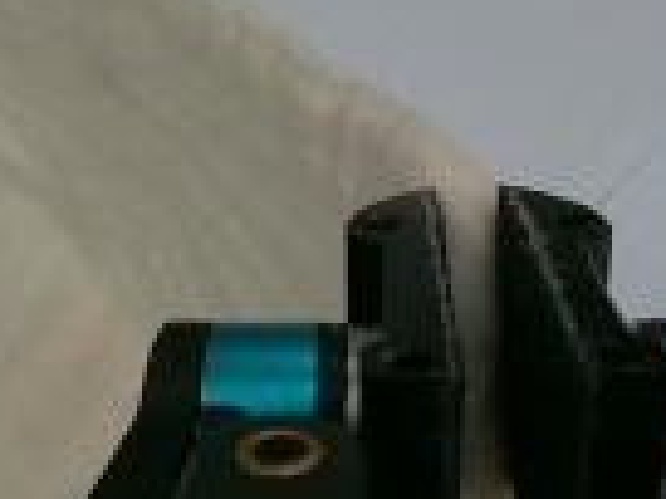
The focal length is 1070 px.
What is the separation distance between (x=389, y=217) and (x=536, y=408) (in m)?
0.024

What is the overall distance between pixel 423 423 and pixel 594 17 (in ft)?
0.675

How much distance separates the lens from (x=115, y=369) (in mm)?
233

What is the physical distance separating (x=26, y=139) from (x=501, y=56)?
0.116 meters

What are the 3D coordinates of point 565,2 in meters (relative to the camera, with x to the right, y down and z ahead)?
(0.059, -0.062, 0.267)

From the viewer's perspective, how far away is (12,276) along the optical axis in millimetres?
257

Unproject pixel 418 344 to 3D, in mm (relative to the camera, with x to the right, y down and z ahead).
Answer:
(7, 7, 81)

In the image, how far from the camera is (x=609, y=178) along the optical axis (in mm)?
231

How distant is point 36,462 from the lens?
0.734 ft

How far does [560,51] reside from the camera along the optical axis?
257mm

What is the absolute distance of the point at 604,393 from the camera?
76 millimetres

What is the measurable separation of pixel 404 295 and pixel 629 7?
0.196m

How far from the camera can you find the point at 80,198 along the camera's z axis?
24.5 centimetres

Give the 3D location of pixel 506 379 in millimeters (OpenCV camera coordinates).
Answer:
(17, 12, 102)

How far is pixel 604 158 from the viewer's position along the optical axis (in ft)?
0.767

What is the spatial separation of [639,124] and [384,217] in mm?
151

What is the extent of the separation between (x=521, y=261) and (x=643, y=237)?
5.11 inches

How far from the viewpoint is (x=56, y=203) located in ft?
0.833
